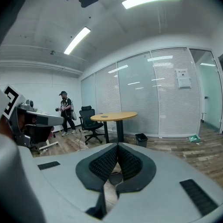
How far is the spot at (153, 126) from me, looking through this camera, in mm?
1503 mm
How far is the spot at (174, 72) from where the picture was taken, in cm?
101.2 cm
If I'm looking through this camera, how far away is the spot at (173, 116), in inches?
46.9 in
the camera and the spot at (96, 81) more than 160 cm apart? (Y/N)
Y
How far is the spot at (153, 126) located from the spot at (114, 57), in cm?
248.4 cm
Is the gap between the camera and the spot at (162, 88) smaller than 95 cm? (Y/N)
N
